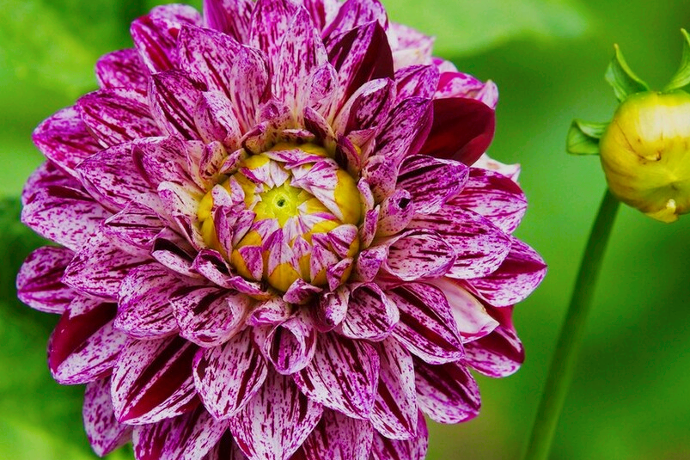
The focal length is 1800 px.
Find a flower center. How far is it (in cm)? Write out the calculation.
Position in the image: (284, 217)
Opposite edges: (200, 207), (357, 225)
Span in pixels = sqrt((357 - 200)**2 + (225 - 207)**2) = 158 px
Actual span ~ 2.7 cm
Distance = focal length * actual span / span in pixels = 1800 * 2.7 / 158 = 30.8 cm
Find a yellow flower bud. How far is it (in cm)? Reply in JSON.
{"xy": [665, 152], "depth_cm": 29.6}
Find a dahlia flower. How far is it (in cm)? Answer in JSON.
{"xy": [277, 248], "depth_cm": 30.7}
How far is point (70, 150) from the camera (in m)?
0.31
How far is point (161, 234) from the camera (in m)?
0.30
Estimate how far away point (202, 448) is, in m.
0.31
